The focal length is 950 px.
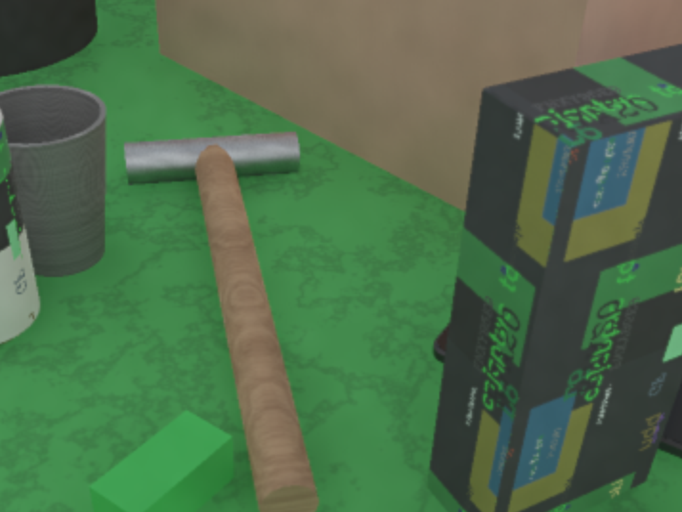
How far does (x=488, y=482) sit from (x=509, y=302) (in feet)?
0.27

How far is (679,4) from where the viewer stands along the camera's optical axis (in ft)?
1.85

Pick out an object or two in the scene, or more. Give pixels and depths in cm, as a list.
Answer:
- box (585, 279): 31.4 cm
- block (163, 484): 37.4 cm
- cup (58, 172): 48.8 cm

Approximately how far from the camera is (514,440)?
0.34 m

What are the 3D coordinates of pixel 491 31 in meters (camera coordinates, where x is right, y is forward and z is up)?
(0.084, 0.538, 0.123)

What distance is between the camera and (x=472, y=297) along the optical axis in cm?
34.1

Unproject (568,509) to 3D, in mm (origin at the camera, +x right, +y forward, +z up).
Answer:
(96, 395, -107)

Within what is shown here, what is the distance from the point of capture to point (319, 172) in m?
0.64

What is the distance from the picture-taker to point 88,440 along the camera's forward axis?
427mm

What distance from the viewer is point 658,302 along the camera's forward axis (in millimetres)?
344

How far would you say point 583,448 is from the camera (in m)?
0.37

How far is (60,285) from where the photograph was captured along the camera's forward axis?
524mm
